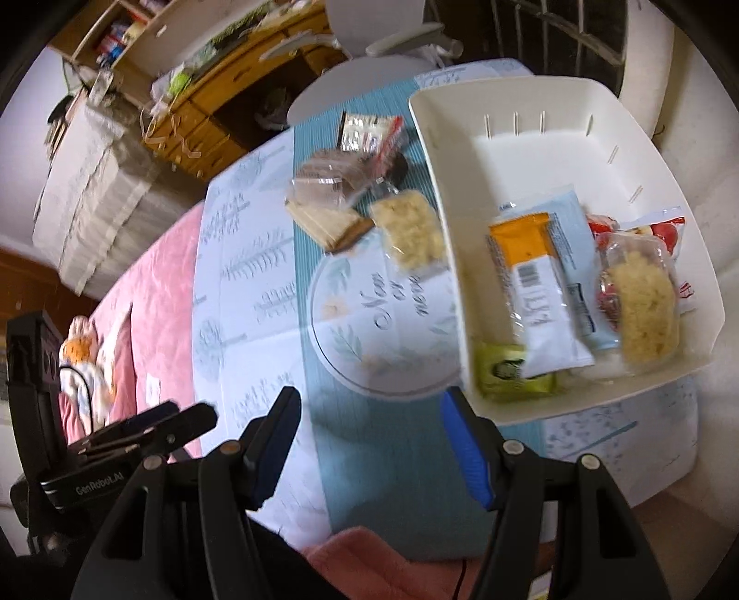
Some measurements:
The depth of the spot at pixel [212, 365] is 14.3 inches.
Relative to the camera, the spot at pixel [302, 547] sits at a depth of 10.3 inches.
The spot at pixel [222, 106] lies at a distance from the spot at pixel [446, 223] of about 56.4 inches.
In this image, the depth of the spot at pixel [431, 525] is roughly 8.7 inches.
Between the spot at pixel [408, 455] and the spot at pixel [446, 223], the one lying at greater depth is the spot at pixel [408, 455].
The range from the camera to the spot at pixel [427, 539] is 8.6 inches.
